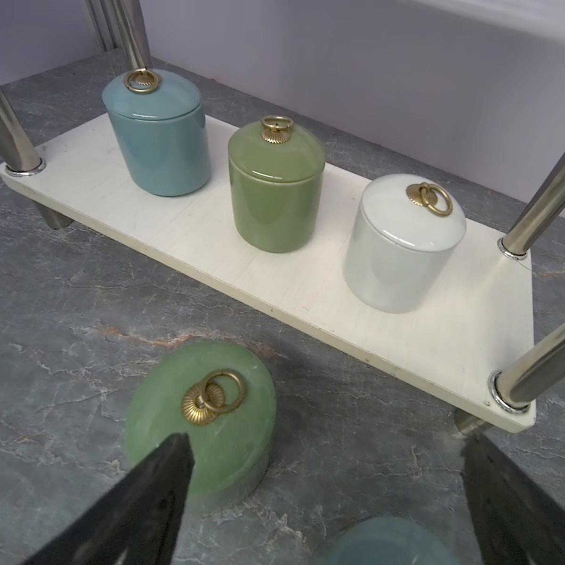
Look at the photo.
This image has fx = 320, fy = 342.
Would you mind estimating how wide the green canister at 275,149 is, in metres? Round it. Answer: 0.07
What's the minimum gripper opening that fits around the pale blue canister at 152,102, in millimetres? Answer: 75
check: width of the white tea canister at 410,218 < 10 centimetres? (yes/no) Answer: yes
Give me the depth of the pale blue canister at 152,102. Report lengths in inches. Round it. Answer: 10
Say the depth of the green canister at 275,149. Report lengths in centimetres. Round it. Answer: 23
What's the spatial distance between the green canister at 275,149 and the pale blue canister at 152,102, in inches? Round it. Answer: 4
